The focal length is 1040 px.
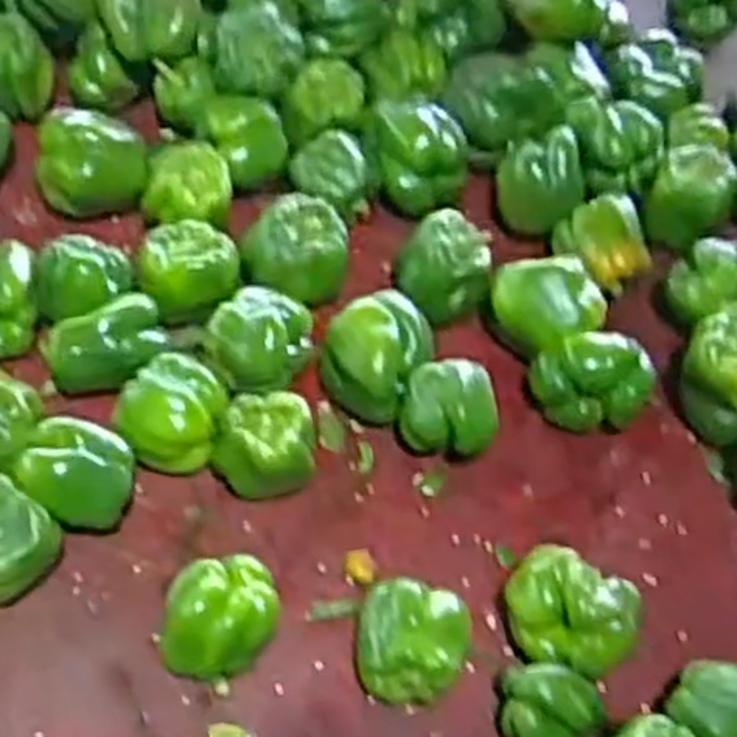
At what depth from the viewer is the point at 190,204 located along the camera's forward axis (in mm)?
825

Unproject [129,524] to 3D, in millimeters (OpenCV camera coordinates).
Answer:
(-169, 111, 722)

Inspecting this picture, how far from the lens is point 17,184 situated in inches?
34.44

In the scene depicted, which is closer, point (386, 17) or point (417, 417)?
point (417, 417)

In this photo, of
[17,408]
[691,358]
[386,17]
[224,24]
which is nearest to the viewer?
[17,408]

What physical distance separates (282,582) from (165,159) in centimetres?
35.0

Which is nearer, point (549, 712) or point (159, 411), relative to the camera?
point (549, 712)

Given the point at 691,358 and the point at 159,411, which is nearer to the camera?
the point at 159,411

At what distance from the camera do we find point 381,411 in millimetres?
768

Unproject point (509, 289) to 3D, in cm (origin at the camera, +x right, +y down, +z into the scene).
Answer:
(10.2, -5.4, 80.9)

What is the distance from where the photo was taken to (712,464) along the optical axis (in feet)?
2.62

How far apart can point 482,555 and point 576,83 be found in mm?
427

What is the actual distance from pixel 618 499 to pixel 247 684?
303 millimetres

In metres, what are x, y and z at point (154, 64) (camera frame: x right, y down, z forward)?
(-0.178, -0.246, 0.895)

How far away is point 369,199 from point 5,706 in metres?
0.49

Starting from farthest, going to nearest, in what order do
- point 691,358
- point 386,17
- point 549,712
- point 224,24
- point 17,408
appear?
point 386,17
point 224,24
point 691,358
point 17,408
point 549,712

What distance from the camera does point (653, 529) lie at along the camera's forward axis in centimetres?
76.6

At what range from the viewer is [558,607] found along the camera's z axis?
66.2 cm

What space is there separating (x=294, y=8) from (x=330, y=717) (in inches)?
24.13

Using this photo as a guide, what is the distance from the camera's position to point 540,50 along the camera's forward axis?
964mm

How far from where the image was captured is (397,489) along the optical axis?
0.77 metres

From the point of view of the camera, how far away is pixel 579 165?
870mm

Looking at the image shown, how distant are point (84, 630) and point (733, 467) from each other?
18.76 inches
